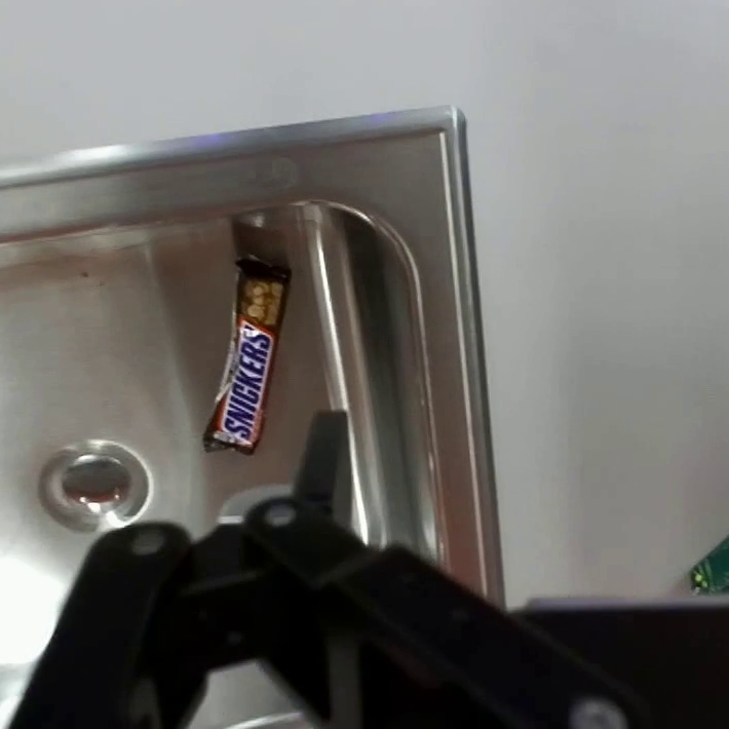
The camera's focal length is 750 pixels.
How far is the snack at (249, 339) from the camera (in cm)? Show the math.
Real span ≈ 12.7 cm
Edge pixels: (229, 448), (265, 262)
Apparent span = sqrt((265 - 229)^2 + (448 - 262)^2) = 189 px
Depth = focal length * real span / apparent span = 750 * 12.7 / 189 = 50.4 cm
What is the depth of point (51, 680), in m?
0.084
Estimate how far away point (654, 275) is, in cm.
39.7
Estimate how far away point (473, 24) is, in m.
0.346
